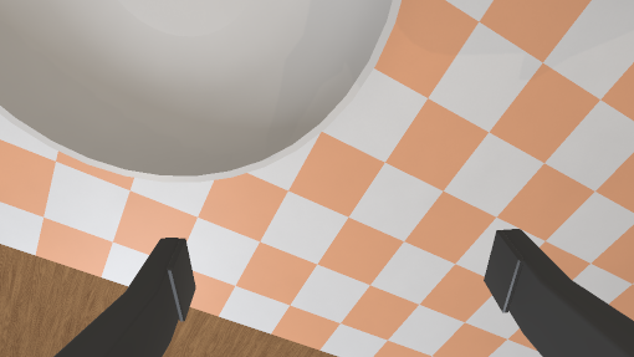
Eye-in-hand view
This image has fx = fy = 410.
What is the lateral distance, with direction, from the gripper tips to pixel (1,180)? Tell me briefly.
Something like 0.171 m left.

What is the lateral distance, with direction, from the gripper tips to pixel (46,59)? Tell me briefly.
Something like 0.115 m left.

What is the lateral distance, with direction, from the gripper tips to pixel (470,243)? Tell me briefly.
Something like 0.089 m right.

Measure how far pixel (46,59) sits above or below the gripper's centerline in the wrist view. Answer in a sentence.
Pixel (46,59) is 0.045 m up.

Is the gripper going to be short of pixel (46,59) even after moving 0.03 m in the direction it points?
Yes

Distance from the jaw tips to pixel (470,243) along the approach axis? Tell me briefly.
Still 0.099 m.

